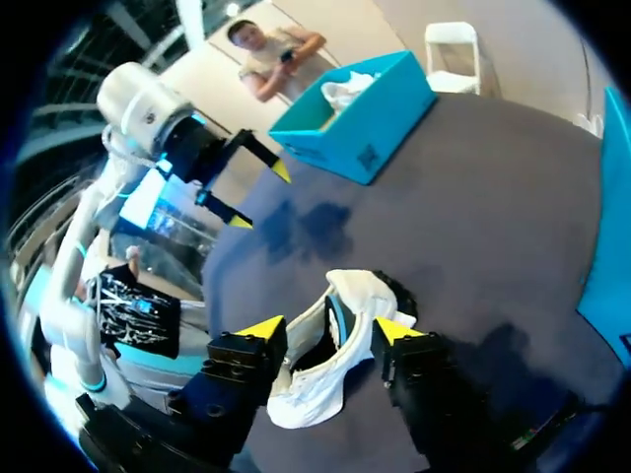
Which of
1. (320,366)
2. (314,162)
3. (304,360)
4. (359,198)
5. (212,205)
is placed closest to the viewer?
(320,366)

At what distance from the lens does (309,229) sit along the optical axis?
0.444 metres

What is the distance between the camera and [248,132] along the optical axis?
239mm

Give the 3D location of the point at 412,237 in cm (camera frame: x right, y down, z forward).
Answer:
(12.0, -0.6, 28.3)

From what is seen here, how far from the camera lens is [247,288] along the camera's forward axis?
0.512 meters

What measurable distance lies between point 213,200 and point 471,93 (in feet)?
1.872

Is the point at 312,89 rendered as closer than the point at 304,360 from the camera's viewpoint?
No

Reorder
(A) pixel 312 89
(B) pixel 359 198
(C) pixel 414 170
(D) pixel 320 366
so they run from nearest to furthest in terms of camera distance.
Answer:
(D) pixel 320 366 < (C) pixel 414 170 < (B) pixel 359 198 < (A) pixel 312 89

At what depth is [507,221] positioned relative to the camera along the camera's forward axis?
196 millimetres

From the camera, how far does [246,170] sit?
69.61 inches

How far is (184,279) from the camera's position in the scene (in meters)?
2.087

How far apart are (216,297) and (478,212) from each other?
760 millimetres

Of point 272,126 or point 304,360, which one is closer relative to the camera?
point 304,360

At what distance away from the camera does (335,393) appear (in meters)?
0.217

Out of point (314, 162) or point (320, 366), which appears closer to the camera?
point (320, 366)

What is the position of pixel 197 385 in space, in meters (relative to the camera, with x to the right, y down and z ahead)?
(-0.050, 0.054, 0.052)

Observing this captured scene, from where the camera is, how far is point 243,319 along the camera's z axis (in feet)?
1.541

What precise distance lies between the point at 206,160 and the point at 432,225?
1.069 ft

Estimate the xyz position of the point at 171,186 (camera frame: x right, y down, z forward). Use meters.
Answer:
(-1.598, -0.562, 1.591)

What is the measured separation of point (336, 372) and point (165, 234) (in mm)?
2361

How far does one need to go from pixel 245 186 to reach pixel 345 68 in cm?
169.0

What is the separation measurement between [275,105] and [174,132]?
196.2 cm

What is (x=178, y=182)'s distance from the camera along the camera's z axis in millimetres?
1631
